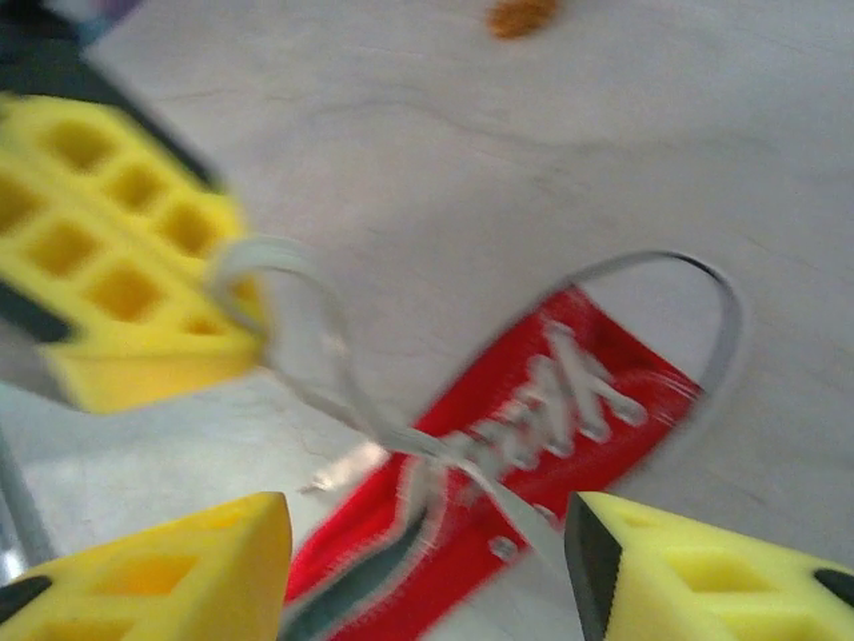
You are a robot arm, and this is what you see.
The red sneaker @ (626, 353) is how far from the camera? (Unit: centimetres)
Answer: Seen from the camera, the red sneaker @ (626, 353) lies at a depth of 21.6 cm.
